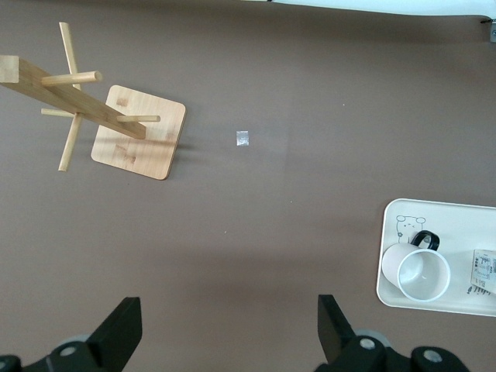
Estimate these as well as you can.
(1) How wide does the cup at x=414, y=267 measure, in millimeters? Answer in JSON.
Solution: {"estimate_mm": 99}
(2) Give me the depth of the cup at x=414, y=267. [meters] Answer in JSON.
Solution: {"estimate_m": 0.594}
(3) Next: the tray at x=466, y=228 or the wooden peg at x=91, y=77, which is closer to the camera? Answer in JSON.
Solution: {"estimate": "wooden peg"}
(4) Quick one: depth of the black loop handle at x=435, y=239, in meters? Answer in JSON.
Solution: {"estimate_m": 0.553}
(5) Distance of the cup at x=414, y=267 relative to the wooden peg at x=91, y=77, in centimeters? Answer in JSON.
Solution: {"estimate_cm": 62.7}
